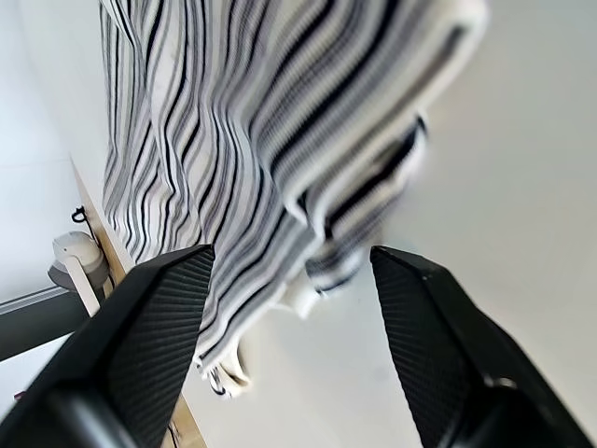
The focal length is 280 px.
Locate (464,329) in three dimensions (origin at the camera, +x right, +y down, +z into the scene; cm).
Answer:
(3.2, 1.8, 5.6)

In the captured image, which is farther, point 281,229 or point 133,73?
point 133,73

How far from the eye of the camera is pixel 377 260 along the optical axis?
0.089 metres

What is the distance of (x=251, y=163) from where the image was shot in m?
0.111

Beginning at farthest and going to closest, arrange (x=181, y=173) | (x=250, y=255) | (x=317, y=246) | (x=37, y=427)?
(x=181, y=173), (x=250, y=255), (x=317, y=246), (x=37, y=427)

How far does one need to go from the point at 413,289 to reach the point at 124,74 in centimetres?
22.9

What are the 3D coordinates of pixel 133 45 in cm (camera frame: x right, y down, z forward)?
(-9.7, -11.4, 16.4)

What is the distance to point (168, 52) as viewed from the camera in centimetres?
13.7

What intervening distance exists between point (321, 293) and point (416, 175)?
2.10 inches

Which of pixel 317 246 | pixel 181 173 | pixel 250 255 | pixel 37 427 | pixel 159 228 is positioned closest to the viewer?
pixel 37 427

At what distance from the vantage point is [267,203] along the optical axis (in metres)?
0.109

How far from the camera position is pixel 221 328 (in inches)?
6.89

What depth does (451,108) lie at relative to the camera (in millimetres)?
71

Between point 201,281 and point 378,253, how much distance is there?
0.058m

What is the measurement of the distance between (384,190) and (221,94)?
0.265ft

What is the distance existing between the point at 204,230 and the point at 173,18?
100 millimetres

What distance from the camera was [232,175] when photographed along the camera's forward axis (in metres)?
0.125

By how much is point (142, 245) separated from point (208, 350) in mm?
130

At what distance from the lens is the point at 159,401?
0.066 metres

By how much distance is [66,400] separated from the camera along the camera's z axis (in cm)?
4.6

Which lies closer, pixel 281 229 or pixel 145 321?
pixel 145 321

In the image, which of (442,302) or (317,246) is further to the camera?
(317,246)

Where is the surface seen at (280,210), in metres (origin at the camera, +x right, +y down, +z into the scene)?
(-0.008, -0.011, 0.104)
